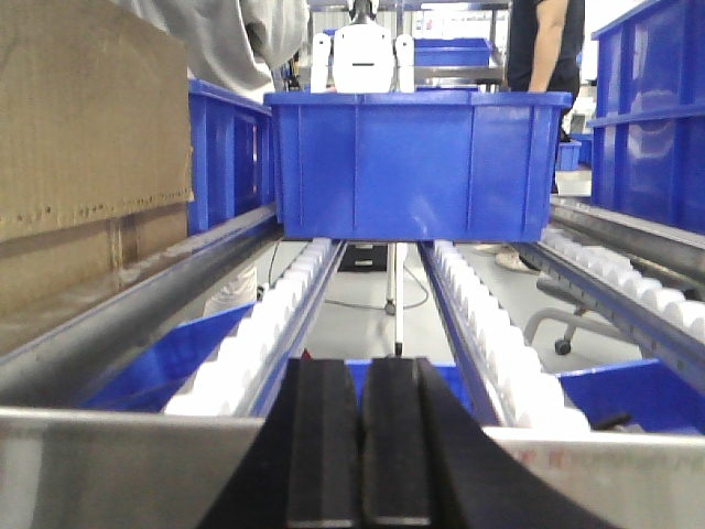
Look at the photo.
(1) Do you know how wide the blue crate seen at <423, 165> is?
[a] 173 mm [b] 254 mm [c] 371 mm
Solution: a
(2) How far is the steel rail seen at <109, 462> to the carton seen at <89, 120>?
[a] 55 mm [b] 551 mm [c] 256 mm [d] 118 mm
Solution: c
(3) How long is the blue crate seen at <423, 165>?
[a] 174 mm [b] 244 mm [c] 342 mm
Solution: c
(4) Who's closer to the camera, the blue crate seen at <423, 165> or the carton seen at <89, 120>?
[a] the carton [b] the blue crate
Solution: a
